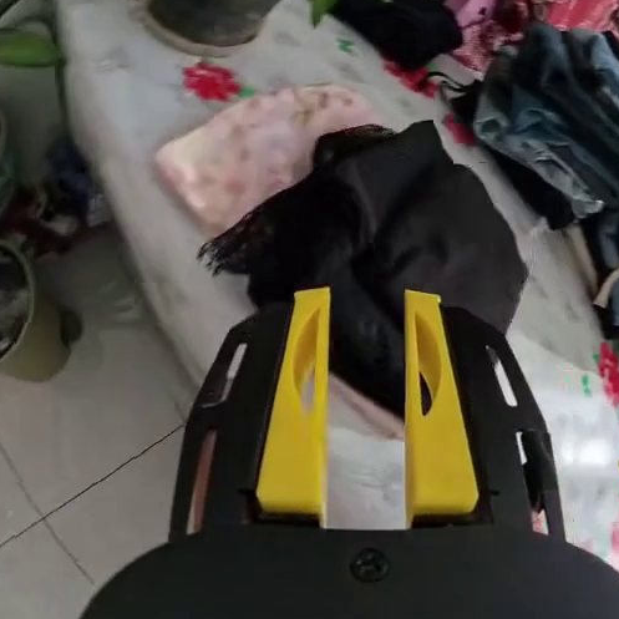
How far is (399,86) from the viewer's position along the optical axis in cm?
59.3

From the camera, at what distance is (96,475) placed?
0.989 metres

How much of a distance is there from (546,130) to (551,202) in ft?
0.537

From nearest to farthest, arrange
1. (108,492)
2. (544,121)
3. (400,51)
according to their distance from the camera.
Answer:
(544,121) < (400,51) < (108,492)

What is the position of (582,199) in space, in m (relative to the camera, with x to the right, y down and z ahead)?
(0.544, -0.222, 0.542)

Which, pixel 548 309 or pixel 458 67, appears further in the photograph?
pixel 458 67

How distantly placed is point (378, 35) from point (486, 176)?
0.393 m

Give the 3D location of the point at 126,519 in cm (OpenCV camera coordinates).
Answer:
(-61.5, 66.8, 95.0)

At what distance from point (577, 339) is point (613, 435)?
0.817 ft

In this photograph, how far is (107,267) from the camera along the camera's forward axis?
4.004 feet

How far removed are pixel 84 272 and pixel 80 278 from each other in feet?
0.089

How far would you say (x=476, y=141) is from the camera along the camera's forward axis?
0.638 m

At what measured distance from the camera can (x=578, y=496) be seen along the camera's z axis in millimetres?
454

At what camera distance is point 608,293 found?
602 millimetres

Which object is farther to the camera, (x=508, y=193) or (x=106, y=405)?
(x=106, y=405)

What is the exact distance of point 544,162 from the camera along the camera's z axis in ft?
1.781

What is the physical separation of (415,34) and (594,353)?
2.643ft

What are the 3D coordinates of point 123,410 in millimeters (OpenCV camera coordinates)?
(-641, 340, 1101)

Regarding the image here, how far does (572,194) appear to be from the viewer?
54.3 cm

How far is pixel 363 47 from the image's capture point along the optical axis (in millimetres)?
590

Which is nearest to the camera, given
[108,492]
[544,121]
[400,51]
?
[544,121]

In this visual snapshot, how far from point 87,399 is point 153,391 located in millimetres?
239

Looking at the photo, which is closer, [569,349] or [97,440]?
[569,349]
